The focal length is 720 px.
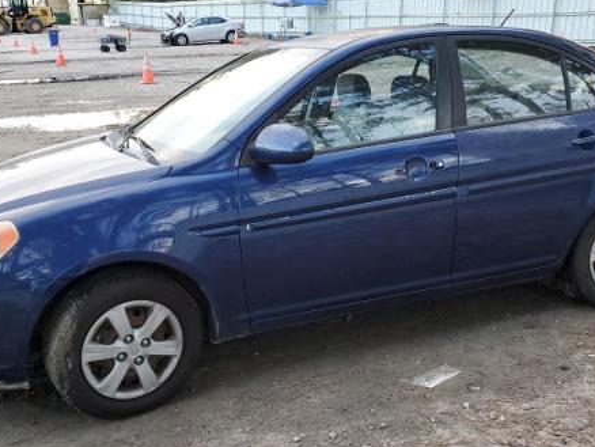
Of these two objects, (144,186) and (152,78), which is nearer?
(144,186)

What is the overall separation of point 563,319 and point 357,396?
1.53m

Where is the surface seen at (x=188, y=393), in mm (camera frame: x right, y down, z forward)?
(-542, 842, 3520)

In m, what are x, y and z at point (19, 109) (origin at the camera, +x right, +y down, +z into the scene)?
(-5.43, -2.23, 13.99)

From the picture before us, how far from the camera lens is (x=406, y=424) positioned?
10.5 ft

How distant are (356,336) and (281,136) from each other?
141 centimetres

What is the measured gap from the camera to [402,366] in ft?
12.3

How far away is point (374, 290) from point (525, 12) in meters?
26.6

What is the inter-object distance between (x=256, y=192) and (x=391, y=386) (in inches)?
46.2

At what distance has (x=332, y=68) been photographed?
144 inches

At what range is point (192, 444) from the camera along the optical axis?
3.08 m

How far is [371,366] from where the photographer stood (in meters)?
3.75

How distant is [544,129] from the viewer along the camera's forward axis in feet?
13.1

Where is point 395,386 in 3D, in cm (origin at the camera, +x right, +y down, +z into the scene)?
(49, 81, 353)

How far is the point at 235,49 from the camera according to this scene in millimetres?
31788

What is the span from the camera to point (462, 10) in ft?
100

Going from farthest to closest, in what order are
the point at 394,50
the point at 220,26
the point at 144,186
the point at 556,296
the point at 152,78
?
the point at 220,26, the point at 152,78, the point at 556,296, the point at 394,50, the point at 144,186

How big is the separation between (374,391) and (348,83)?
157cm

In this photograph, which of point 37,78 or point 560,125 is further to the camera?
point 37,78

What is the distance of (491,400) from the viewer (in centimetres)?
338

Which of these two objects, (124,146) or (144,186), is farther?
(124,146)

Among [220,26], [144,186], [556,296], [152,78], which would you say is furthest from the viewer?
[220,26]

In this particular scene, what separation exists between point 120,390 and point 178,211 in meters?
0.87
